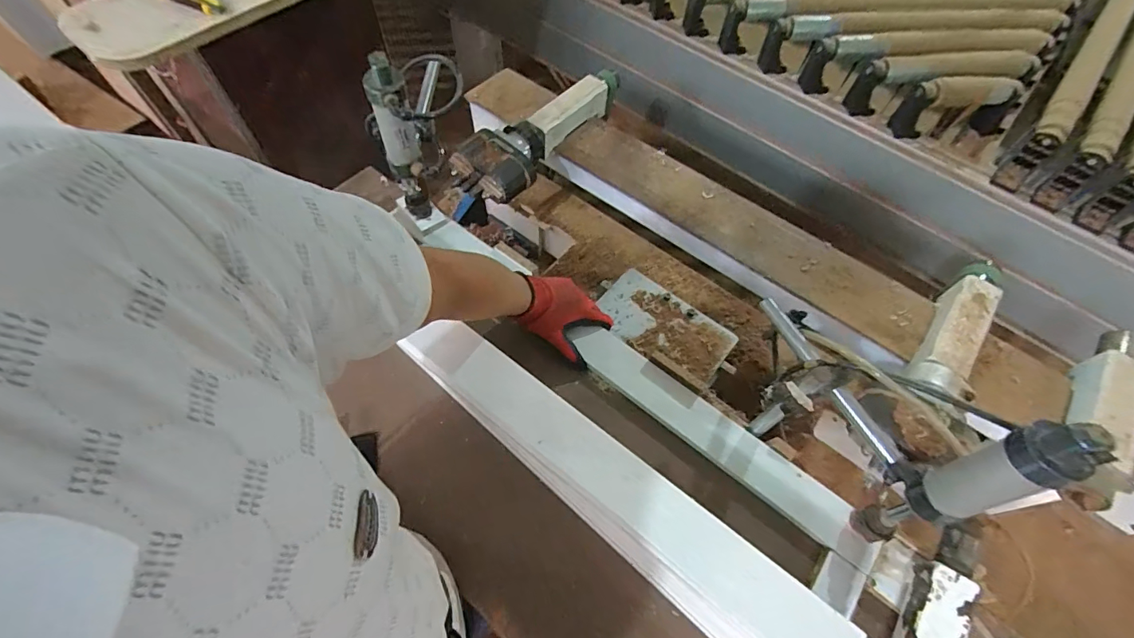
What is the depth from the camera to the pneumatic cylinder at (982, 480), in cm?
45.9
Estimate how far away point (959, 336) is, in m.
0.716
